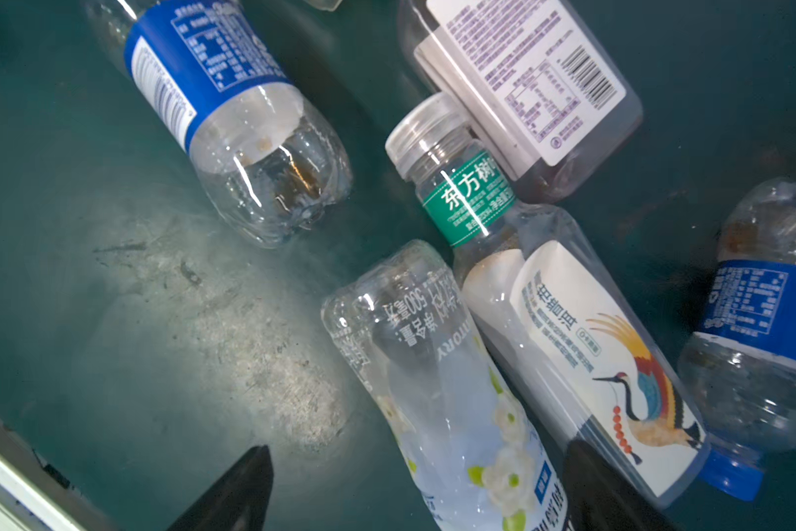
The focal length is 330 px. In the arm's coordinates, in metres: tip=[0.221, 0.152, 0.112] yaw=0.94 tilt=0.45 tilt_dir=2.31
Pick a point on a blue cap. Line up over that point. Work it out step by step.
Blue cap: at (728, 473)
Going straight down, the gripper lands at: (394, 399)
Gap right in the image ≈ 0.174 m
Gap up in the image ≈ -0.051 m
Image right, in the arm's axes = (cos(yaw), sin(yaw)) = (cos(0.94), sin(0.94)) = (0.590, 0.808)
Image up, in the arm's axes = (-sin(yaw), cos(yaw)) = (-0.808, 0.590)
Move = gap right × image right + gap up × image up = 0.174 × (0.590, 0.808) + (-0.051) × (-0.808, 0.590) = (0.144, 0.111) m
Goal = tip + move = (0.221, 0.152) + (0.144, 0.111) = (0.365, 0.263) m
Length of the move = √(0.144² + 0.111²) = 0.182 m
Lined up already (within 0.02 m)? 0.182 ≥ 0.02, so no
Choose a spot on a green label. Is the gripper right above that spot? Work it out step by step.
Green label: at (474, 197)
Going straight down, the gripper lands at: (394, 399)
Gap right in the image ≈ 0.037 m
Gap up in the image ≈ 0.079 m
Image right, in the arm's axes = (cos(yaw), sin(yaw)) = (cos(0.94), sin(0.94)) = (0.590, 0.808)
Image up, in the arm's axes = (-sin(yaw), cos(yaw)) = (-0.808, 0.590)
Move = gap right × image right + gap up × image up = 0.037 × (0.590, 0.808) + 0.079 × (-0.808, 0.590) = (-0.042, 0.077) m
Goal = tip + move = (0.221, 0.152) + (-0.042, 0.077) = (0.179, 0.229) m
Length of the move = √((-0.042)² + 0.077²) = 0.088 m
Lined up (within 0.02 m)? 0.088 ≥ 0.02, so no
